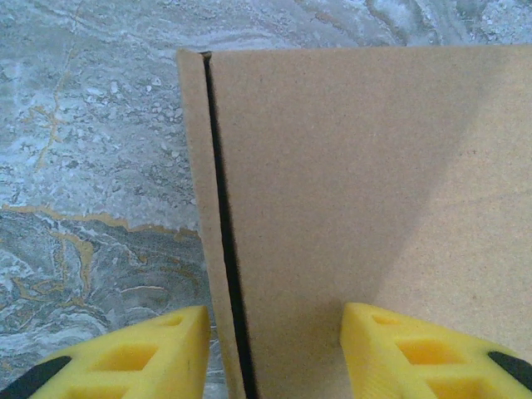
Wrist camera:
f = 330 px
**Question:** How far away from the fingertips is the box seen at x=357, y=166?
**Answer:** 50 mm

